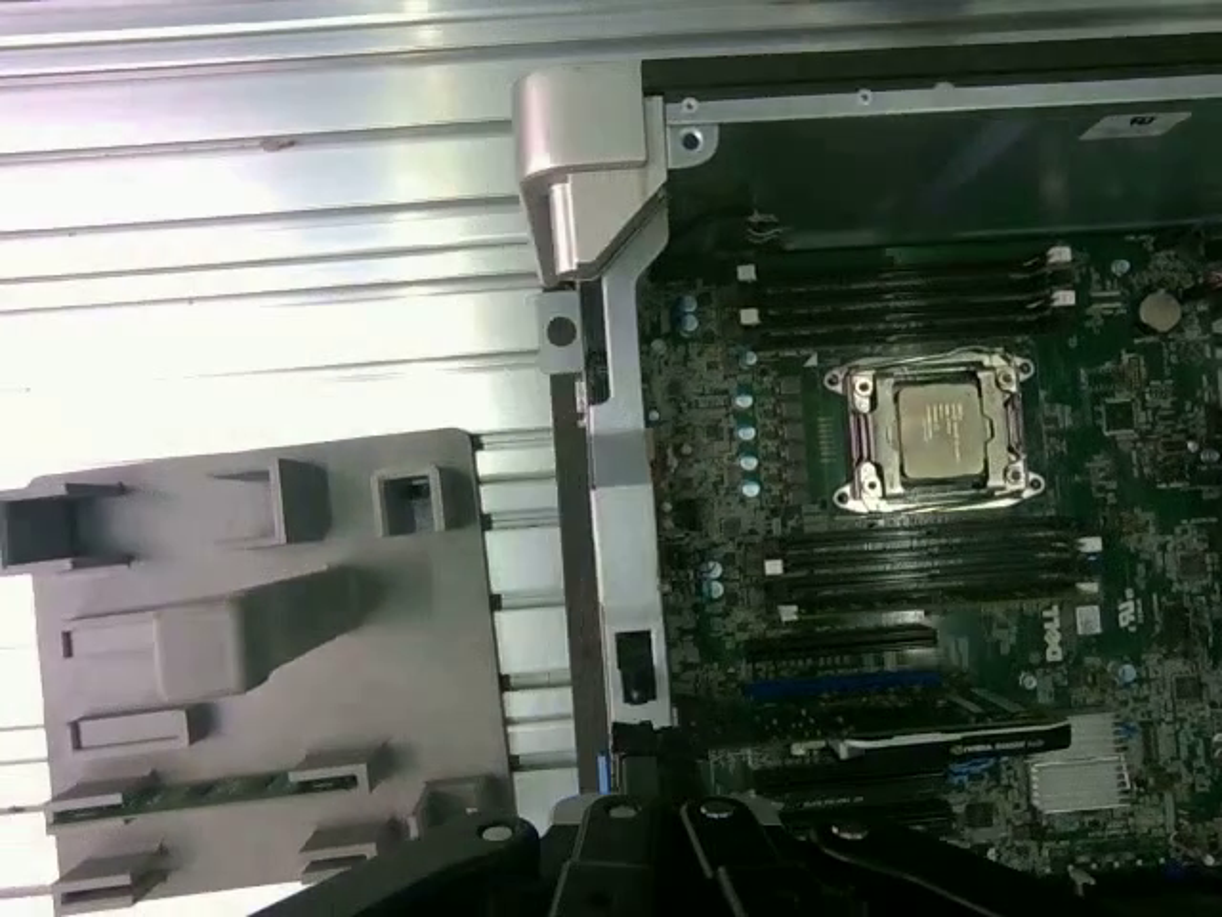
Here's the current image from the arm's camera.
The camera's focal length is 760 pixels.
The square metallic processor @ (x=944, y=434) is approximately 41mm in width.
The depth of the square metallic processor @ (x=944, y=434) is 354mm.
